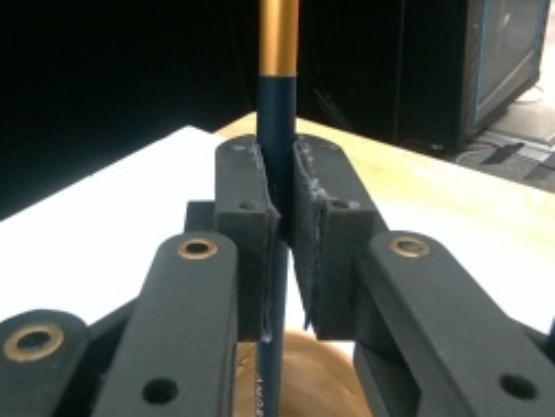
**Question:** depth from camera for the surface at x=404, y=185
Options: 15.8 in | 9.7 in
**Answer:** 15.8 in

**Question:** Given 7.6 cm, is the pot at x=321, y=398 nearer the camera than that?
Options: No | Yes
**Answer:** No

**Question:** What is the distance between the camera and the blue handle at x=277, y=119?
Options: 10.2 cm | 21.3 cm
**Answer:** 10.2 cm

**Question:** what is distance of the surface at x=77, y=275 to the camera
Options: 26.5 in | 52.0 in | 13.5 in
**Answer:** 13.5 in

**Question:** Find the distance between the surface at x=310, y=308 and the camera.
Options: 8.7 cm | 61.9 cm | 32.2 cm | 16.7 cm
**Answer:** 8.7 cm

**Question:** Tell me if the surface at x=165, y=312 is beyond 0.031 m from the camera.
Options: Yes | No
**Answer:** Yes

